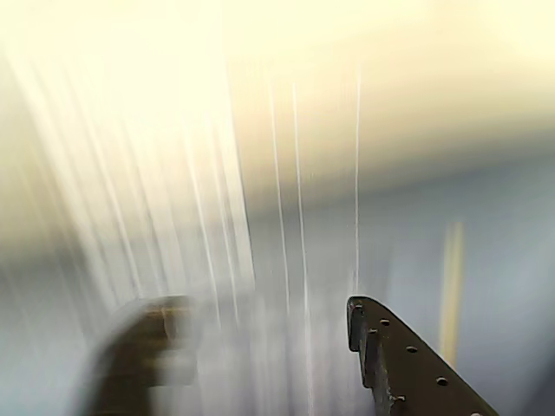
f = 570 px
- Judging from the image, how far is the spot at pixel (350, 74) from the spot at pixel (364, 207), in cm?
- 4.9 centimetres
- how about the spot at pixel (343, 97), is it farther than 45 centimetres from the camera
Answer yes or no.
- no
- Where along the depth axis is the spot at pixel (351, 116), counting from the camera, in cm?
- 19.0 centimetres
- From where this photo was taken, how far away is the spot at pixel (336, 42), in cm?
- 17.9 centimetres
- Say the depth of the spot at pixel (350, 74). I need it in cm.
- 18.4 centimetres
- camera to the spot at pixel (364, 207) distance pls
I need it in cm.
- 20.7 centimetres
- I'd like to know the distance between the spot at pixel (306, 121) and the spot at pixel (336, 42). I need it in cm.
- 2.8 centimetres
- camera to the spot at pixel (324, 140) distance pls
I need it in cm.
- 19.3 centimetres
